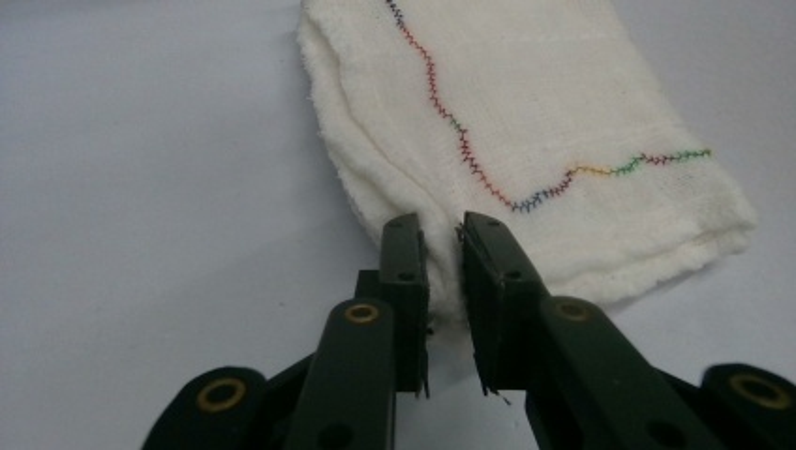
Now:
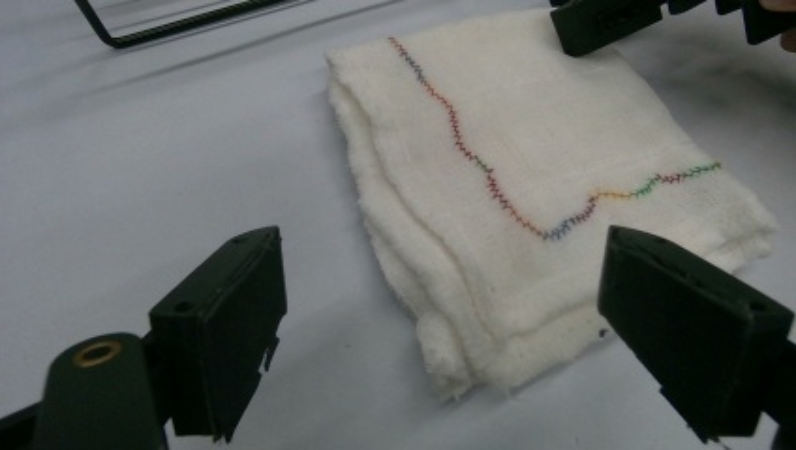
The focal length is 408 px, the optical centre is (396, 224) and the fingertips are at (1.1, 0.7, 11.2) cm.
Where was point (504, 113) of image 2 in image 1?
[487, 71]
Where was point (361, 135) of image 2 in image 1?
[327, 76]
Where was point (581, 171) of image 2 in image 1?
[561, 142]
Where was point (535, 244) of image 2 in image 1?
[503, 215]
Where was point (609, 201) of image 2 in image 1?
[587, 177]
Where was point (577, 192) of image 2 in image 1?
[554, 163]
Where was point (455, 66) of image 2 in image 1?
[440, 15]
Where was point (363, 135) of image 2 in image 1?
[329, 76]
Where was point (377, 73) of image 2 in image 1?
[353, 12]
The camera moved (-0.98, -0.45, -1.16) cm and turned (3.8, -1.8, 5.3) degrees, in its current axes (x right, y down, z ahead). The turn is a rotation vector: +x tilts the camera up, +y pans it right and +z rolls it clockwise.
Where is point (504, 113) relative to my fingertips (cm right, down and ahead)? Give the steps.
Match in image 1: (487, 71)
Lens distortion: small
Corrected for the turn = (487, 71) rotated by (-3.8, 1.8, -5.3) degrees = (485, 92)
Shift in y = 92 - 113 = -21 px
Pixels from centre = 92 - 224 = -132 px
Depth = (focal length * move down - pixels from centre * move ahead) / shift = (408 * (-0.45) - (-132) * (-1.16)) / (-21) = (-183.6 - 153.12) / (-21) = -336.72 / (-21) = 16.0 cm
Right of the camera = (x - centre x) * depth / focal length = (504 - 396) * 16.0 / 408 = 4.2 cm
Down from the camera = (y - centre y) * depth / focal length = (113 - 224) * 16.0 / 408 = -4.4 cm
From the fingertips = (right, down, depth) - fingertips = (4.2, -4.4, 16.0) - (1.1, 0.7, 11.2) = (3.1, -5.1, 4.8) cm
Between the fingers? no
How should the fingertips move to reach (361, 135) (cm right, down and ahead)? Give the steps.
Match in image 1: (327, 76)
Lens distortion: small
Corrected for the turn = (327, 76) rotated by (-3.8, 1.8, -5.3) degrees = (330, 113)
Shift in x = 330 - 361 = -31 px
Pixels from centre = 330 - 396 = -66 px
Depth = (focal length * move right - pixels from centre * move ahead) / shift = (408 * (-0.98) - (-66) * (-1.16)) / (-31) = (-399.84 - 76.56) / (-31) = -476.4 / (-31) = 15.4 cm
Right of the camera = (x - centre x) * depth / focal length = (361 - 396) * 15.4 / 408 = -1.3 cm
Down from the camera = (y - centre y) * depth / focal length = (135 - 224) * 15.4 / 408 = -3.4 cm
From the fingertips = (right, down, depth) - fingertips = (-1.3, -3.4, 15.4) - (1.1, 0.7, 11.2) = (-2.4, -4.1, 4.2) cm
Between the fingers? no
